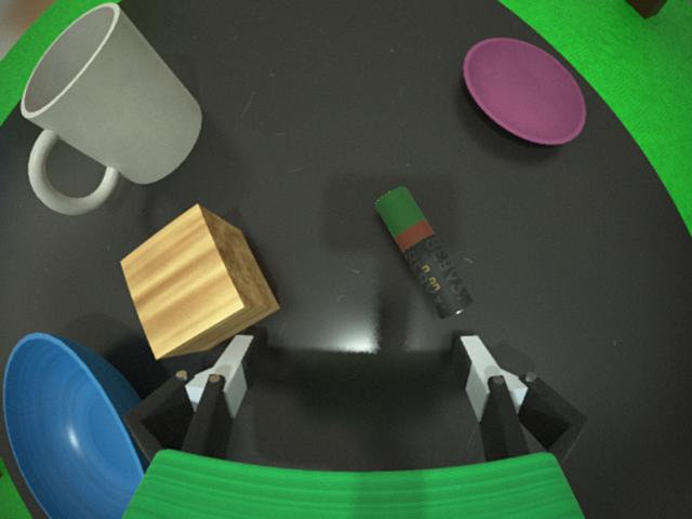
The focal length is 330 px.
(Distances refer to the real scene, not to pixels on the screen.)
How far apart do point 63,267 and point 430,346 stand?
0.26 metres

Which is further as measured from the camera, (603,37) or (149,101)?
(603,37)

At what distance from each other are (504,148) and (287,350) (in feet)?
0.55

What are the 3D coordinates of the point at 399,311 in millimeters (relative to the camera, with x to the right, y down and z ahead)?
(27, 26, 161)

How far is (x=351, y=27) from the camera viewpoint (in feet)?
0.63

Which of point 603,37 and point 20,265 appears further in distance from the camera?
point 603,37

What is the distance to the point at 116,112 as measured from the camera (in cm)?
12.1

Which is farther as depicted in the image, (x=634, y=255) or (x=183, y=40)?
(x=183, y=40)

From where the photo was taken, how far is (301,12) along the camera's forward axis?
0.20 m

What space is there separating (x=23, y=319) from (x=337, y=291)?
28.3 centimetres

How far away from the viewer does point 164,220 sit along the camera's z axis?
7.13 inches

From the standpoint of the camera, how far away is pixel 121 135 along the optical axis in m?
0.14

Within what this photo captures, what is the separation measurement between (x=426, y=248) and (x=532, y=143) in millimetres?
104

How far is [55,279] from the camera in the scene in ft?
0.60

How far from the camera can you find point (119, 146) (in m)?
0.14

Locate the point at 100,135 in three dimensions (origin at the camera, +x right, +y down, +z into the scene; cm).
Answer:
(-12.5, -6.3, 12.5)

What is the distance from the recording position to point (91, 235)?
186 mm
